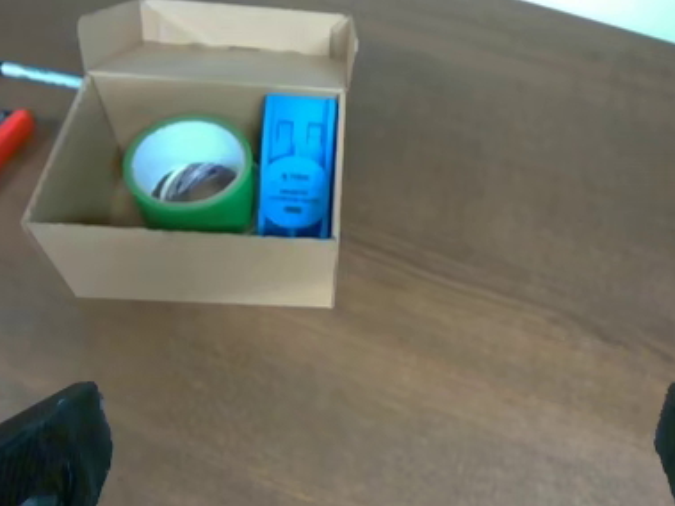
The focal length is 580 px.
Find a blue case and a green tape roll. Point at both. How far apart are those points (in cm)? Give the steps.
Blue case: pixel (300, 116), depth ≈ 43.8 cm
Green tape roll: pixel (189, 146), depth ≈ 44.1 cm
Difference in the image plane ≈ 8.8 cm
Depth difference = 44.1 − 43.8 = 0.3 cm
Straight-line distance = √(difference in the image plane² + depth difference²) = √(8.8² + 0.3²) = 8.8 cm
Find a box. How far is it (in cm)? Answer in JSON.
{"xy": [182, 57], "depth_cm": 47.8}
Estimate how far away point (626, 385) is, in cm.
43.5
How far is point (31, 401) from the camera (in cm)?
38.0
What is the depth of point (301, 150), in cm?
43.1
